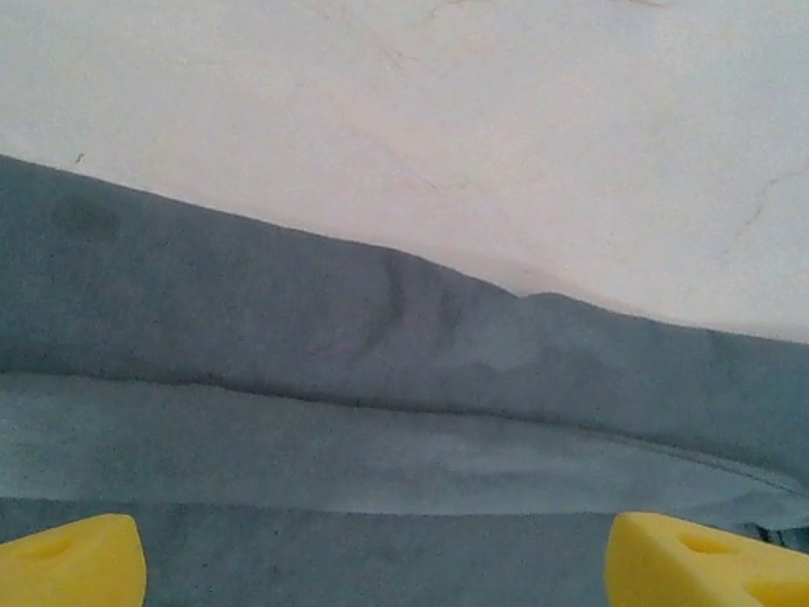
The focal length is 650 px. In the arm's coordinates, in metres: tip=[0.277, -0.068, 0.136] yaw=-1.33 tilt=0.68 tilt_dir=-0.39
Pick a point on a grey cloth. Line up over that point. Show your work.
Grey cloth: pixel (372, 454)
Going straight down, the gripper lands at: (213, 451)
Gap right in the picture ≈ 0.052 m
Gap up in the picture ≈ -0.005 m
Picture right, in the arm's axes = (cos(yaw), sin(yaw)) = (cos(-1.33), sin(-1.33)) = (0.238, -0.971)
Picture up, in the arm's axes = (-sin(yaw), cos(yaw)) = (0.971, 0.238)
Move = gap right × picture right + gap up × picture up = 0.052 × (0.238, -0.971) + (-0.005) × (0.971, 0.238) = (0.008, -0.052) m
Target = tip + move = (0.277, -0.068) + (0.008, -0.052) = (0.285, -0.120) m
Length of the move = √(0.008² + (-0.052)²) = 0.053 m
Lined up to begin with (within 0.02 m)? 0.053 ≥ 0.02, so no
